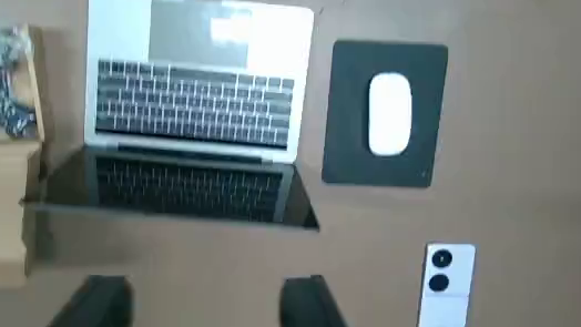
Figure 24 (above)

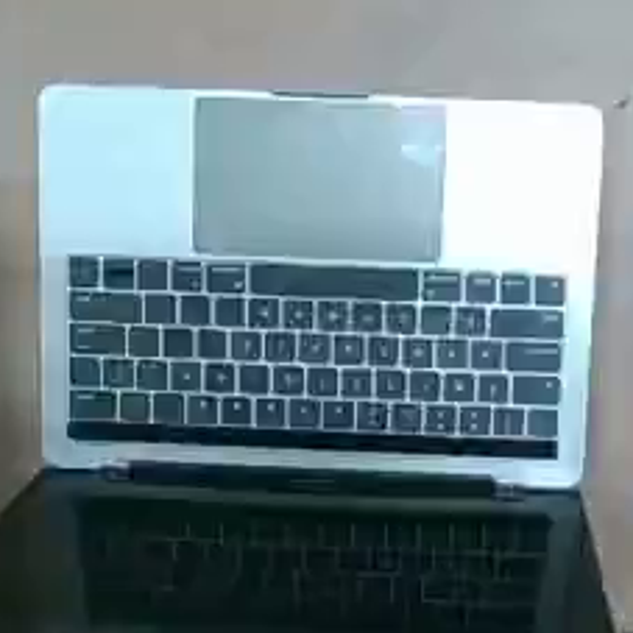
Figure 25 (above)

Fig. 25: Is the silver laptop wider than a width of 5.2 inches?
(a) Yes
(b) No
(a) Yes
